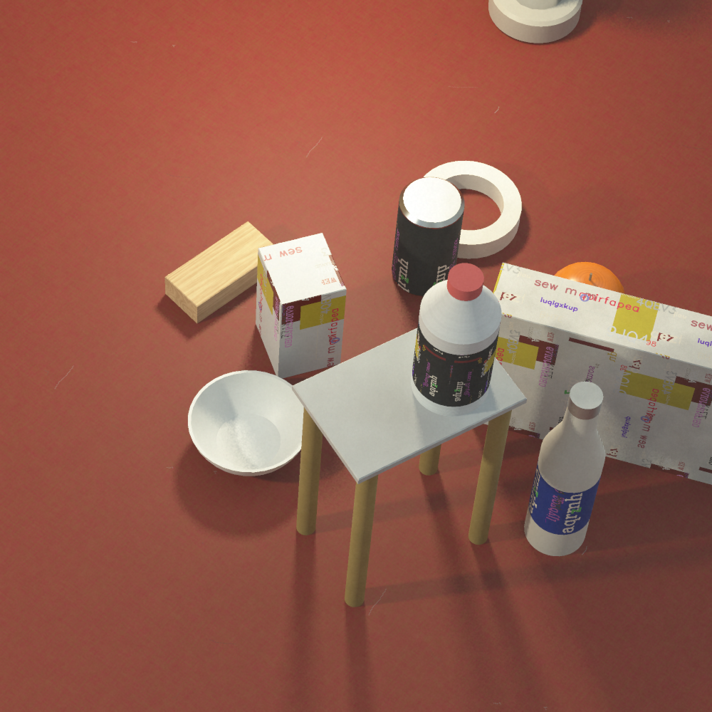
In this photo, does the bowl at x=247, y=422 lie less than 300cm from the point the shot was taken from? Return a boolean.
true

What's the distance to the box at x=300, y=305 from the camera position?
228cm.

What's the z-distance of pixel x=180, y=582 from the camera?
It's roughly 223cm from the lens.

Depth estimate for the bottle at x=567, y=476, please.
Close to 216cm.

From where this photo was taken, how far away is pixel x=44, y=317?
Pixel x=44, y=317 sits about 240cm away.

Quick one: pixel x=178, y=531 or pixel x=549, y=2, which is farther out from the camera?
My answer is pixel x=549, y=2.

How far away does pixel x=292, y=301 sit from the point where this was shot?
227cm.

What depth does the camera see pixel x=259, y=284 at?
Its depth is about 234cm.

